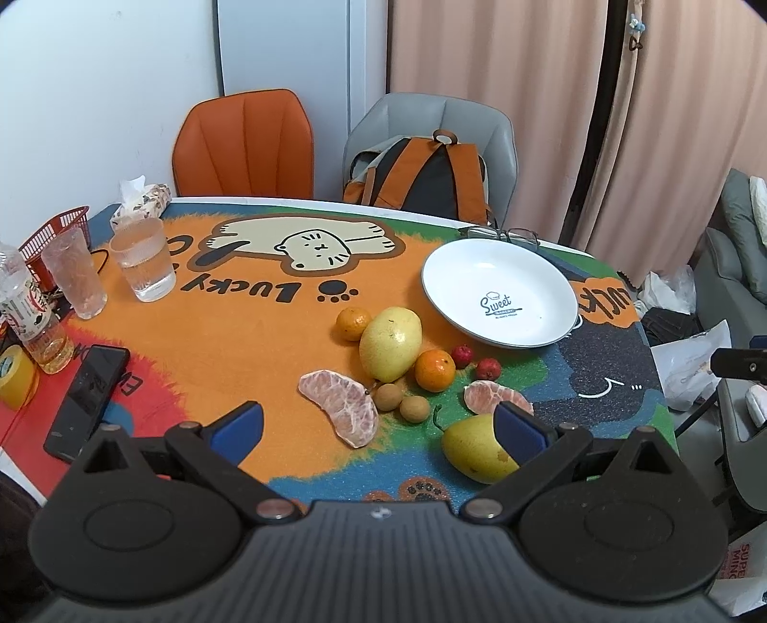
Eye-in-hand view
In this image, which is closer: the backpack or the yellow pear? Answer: The yellow pear.
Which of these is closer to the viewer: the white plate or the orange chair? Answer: The white plate.
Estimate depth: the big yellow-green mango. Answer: 33.5 cm.
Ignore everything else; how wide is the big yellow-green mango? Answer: 5.8 cm.
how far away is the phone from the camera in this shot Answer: 30.9 cm.
